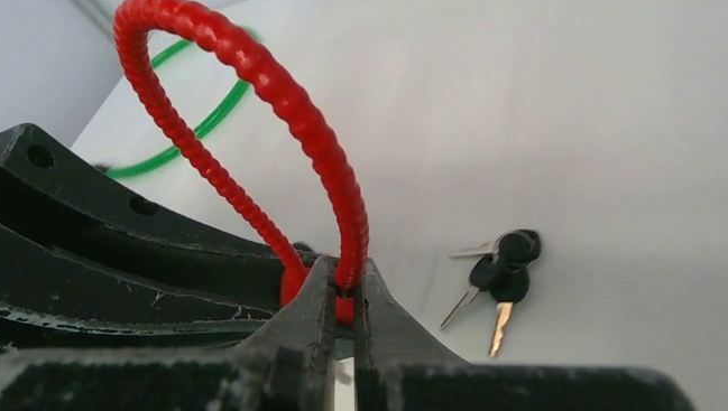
| line length the point at (495, 58) to the keys at (498, 267) | 201 millimeters |
| the point at (477, 205) z distance from camera | 321 millimeters |
| the keys at (498, 267) depth from viewpoint | 274 millimeters |
